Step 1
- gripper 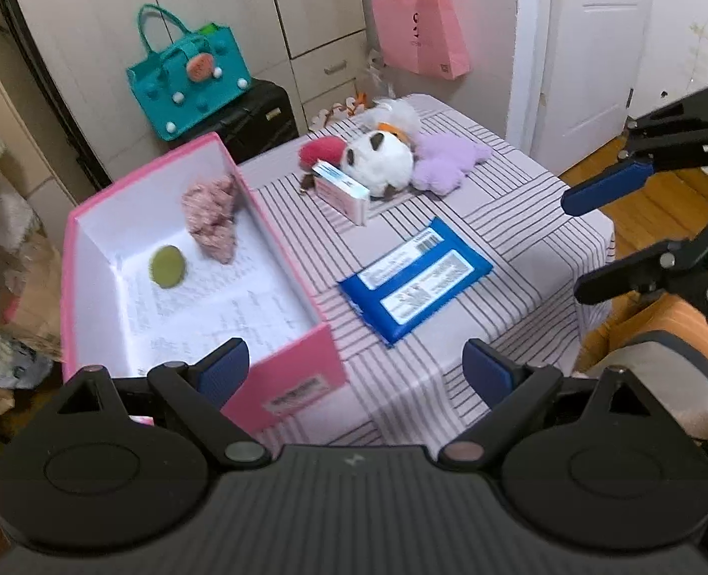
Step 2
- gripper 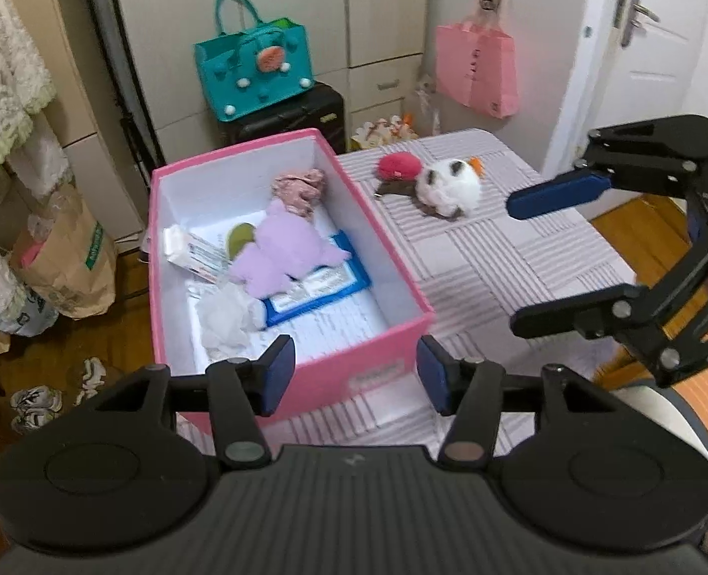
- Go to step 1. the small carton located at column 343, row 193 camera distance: 39 cm
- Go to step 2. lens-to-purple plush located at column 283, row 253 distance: 38 cm
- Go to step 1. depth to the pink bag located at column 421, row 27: 88 cm
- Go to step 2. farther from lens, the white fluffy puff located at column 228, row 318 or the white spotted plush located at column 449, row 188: the white spotted plush
